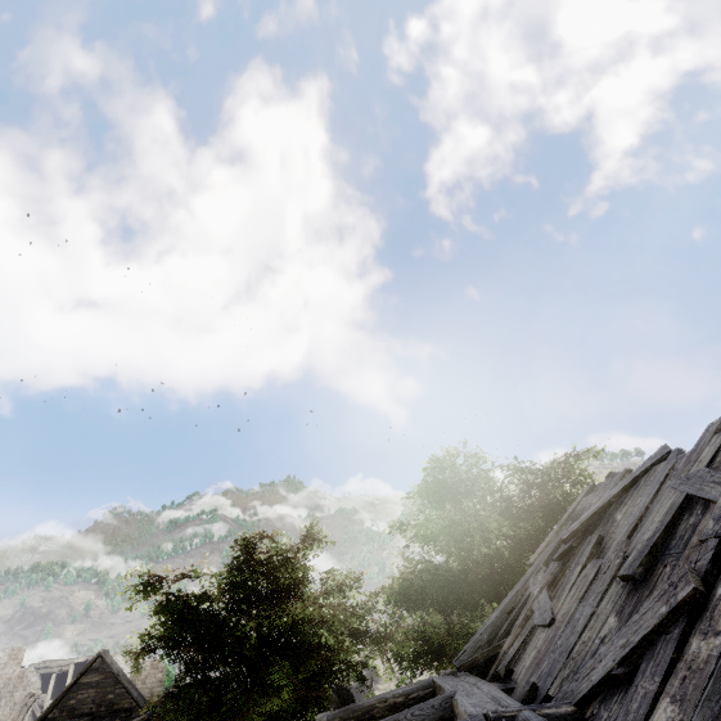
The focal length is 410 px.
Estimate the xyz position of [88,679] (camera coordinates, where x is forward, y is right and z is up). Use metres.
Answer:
(23.49, -16.03, -18.80)

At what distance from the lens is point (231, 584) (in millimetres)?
15368

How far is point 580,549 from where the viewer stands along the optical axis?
7.39m

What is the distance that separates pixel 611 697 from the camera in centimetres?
389

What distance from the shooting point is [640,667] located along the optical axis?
3737 mm

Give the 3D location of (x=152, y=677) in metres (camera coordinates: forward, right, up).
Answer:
(32.66, -16.98, -25.93)

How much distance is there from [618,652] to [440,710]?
312 centimetres

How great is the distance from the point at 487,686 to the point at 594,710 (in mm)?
2273

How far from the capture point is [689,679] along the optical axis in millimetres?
3227

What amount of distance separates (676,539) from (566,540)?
3310 millimetres

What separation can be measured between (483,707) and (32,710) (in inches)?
2437

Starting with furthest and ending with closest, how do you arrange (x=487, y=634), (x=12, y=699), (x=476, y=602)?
(x=12, y=699)
(x=476, y=602)
(x=487, y=634)

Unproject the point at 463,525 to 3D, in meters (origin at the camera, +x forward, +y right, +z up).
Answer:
(12.93, 3.20, -5.22)

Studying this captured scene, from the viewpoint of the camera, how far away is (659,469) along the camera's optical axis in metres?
6.76

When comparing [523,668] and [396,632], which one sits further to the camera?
[396,632]

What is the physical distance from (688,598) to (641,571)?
1.30 m

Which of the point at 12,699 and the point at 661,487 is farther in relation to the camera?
the point at 12,699

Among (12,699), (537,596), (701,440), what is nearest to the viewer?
(701,440)

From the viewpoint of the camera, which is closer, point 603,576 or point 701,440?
point 603,576

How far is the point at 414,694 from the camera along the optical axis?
25.1ft

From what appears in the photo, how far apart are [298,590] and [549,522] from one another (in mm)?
9872

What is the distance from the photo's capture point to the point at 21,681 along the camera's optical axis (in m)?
34.1

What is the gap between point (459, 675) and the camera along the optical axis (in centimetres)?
753
